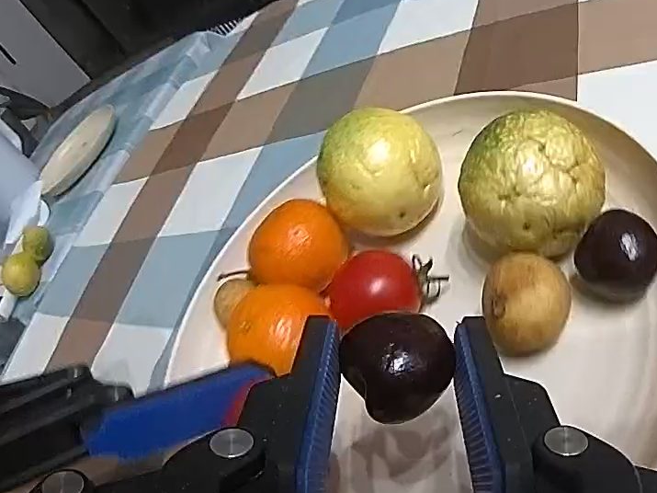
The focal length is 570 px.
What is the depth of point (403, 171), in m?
0.202
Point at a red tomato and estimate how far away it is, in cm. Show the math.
Pixel: (375, 282)
Edges: (327, 298), (416, 274)
Apparent size = √((416 - 327)² + (298 - 274)²) = 92 px
Physical size ≈ 3.1 cm
Distance = focal length · physical size / apparent size = 570 · 3.1 / 92 = 19.2 cm
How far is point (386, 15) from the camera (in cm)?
38.5
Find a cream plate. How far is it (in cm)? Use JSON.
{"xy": [89, 137], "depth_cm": 85.1}
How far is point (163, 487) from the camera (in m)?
0.065
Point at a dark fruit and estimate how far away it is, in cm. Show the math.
Pixel: (395, 357)
Edges: (356, 391), (444, 331)
Apparent size = √((444 - 356)² + (391 - 331)²) = 107 px
Physical size ≈ 2.3 cm
Distance = focal length · physical size / apparent size = 570 · 2.3 / 107 = 12.3 cm
